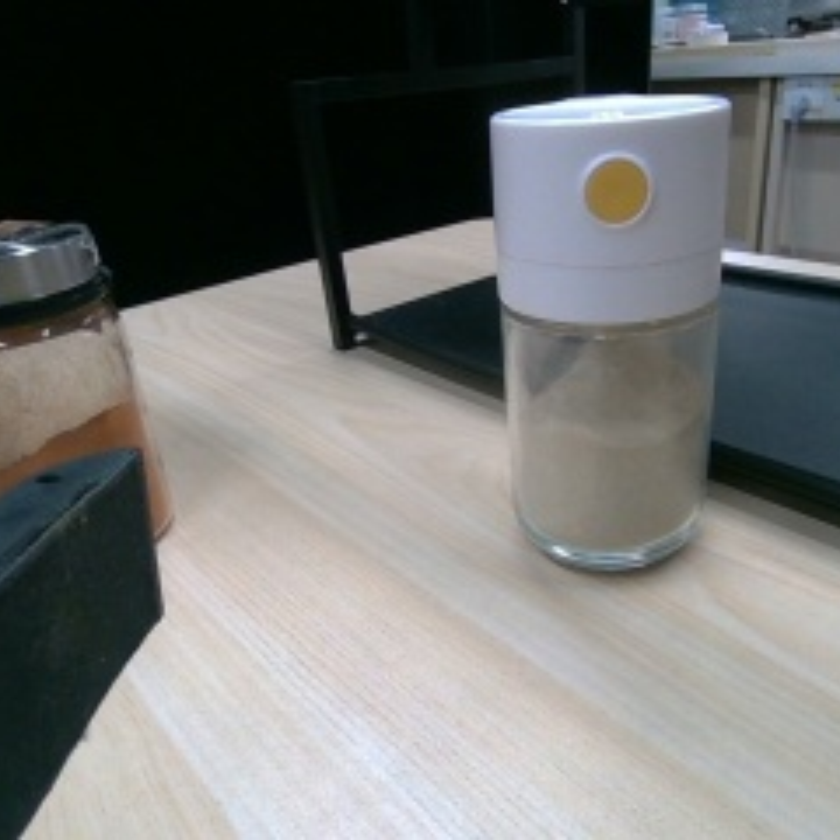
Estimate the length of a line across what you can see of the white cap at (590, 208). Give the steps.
Actual span ≈ 5.6 cm
Edge pixels: (495, 208), (722, 208)
Span in the image = 722 - 495 = 227 px
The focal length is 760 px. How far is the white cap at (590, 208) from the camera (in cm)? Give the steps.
Distance = focal length × actual span / span in the image = 760 × 5.6 / 227 = 18.7 cm
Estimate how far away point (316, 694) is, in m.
0.192
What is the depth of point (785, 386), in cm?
31.4
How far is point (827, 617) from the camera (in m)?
0.199
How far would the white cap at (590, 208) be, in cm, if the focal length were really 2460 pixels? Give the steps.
Distance = focal length × actual span / span in the image = 2460 × 5.6 / 227 = 60.7 cm
